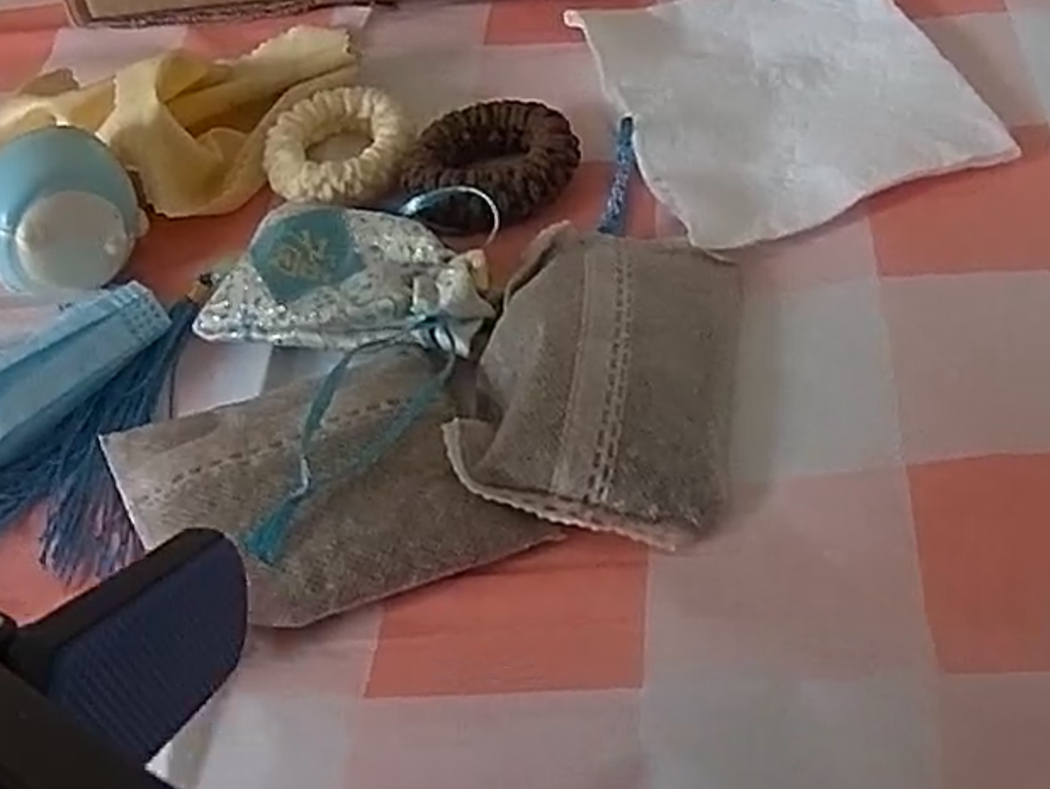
1. Find the cream scrunchie near column 298, row 175 in the image. Is the blue round toy to the right or left of it?
left
2. left or right: which way does the white napkin near column 789, row 92 go to reach the cream scrunchie near column 298, row 175?
left
3. Which direction, right or left, gets the brown scrunchie near column 515, row 153 over to the white napkin near column 789, row 92?
right
4. Suppose the fingers open to 70mm. Is the cream scrunchie near column 298, row 175 narrow enough to slip between them?
yes
